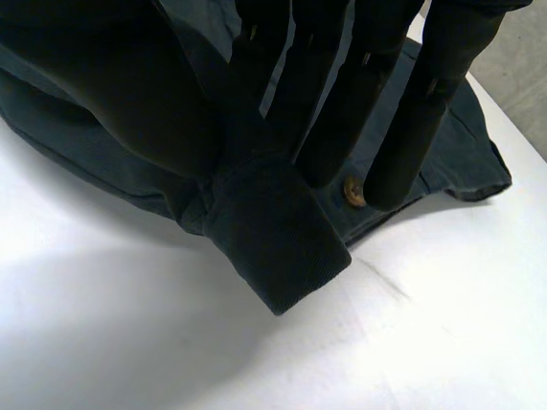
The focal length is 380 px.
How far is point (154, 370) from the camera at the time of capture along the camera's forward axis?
0.15 meters

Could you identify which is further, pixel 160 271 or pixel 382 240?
pixel 382 240

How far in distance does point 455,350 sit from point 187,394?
0.17 metres

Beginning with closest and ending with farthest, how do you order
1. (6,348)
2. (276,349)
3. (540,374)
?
(6,348), (276,349), (540,374)

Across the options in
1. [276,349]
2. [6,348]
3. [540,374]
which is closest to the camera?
[6,348]

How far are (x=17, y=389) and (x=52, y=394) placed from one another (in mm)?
12

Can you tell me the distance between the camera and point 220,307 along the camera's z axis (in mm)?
178

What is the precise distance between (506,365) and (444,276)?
0.07 metres

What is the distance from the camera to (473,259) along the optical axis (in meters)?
0.30

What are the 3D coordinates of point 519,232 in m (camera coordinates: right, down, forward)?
(0.242, 0.027, 0.372)

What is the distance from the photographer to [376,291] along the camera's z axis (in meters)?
0.23

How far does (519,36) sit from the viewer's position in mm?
621

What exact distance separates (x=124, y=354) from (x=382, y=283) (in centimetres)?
15.3

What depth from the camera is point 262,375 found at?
0.17 metres

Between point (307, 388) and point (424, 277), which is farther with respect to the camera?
point (424, 277)

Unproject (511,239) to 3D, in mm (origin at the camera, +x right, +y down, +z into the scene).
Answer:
(220, 32, 351)

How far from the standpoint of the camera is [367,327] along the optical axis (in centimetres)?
21.0

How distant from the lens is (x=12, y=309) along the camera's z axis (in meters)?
0.15

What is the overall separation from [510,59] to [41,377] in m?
0.76

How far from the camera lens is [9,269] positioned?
0.15m

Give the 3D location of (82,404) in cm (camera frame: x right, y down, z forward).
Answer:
(-7.1, 7.4, 13.9)

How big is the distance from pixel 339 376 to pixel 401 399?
0.129 ft
